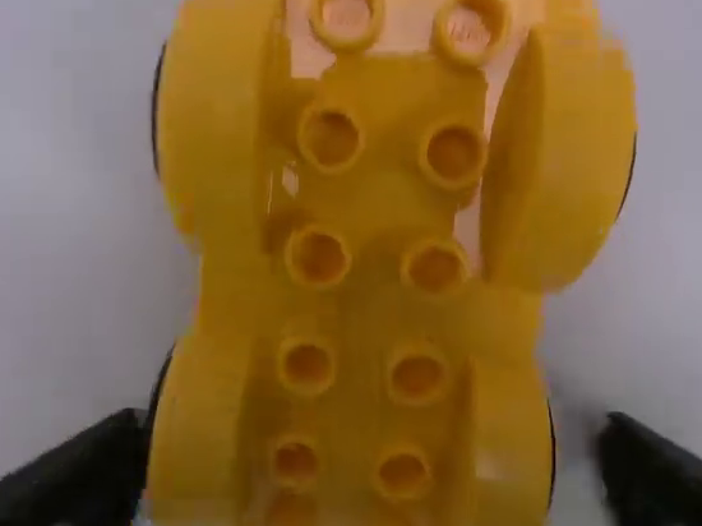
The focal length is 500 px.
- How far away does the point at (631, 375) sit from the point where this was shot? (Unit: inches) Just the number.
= 3.8
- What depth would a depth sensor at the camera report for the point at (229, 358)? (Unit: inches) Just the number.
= 2.8
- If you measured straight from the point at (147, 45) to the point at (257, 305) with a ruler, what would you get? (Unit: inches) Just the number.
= 2.0
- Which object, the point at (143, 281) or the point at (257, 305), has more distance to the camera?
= point at (143, 281)
